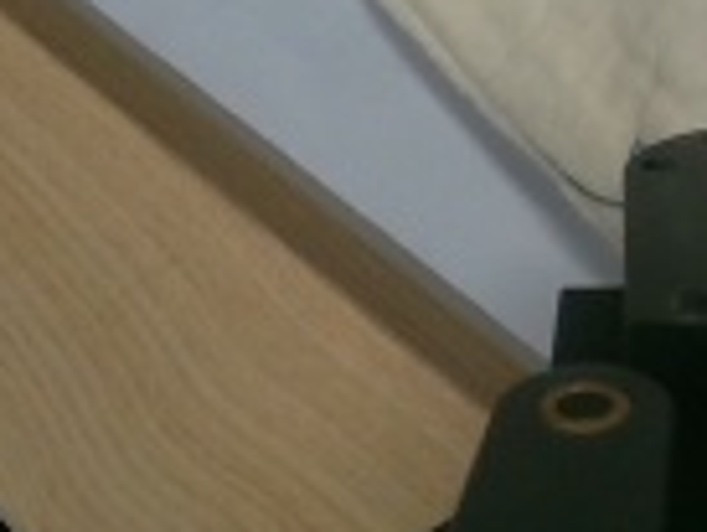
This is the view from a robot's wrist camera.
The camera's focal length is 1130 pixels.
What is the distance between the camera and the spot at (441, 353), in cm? 14.2 cm
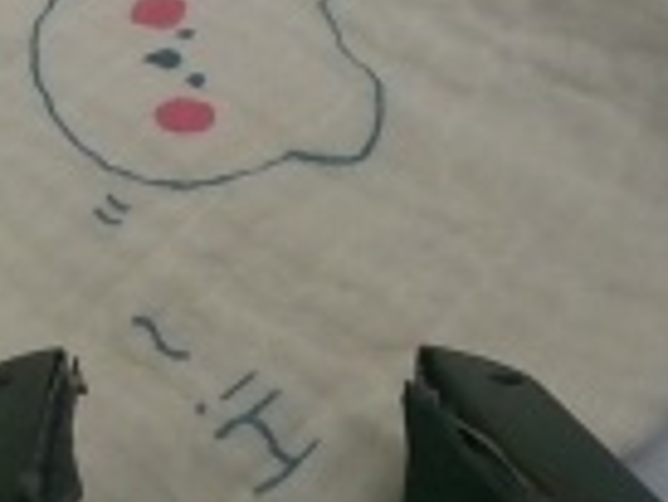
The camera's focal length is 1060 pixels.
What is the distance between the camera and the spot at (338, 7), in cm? 15.8 cm
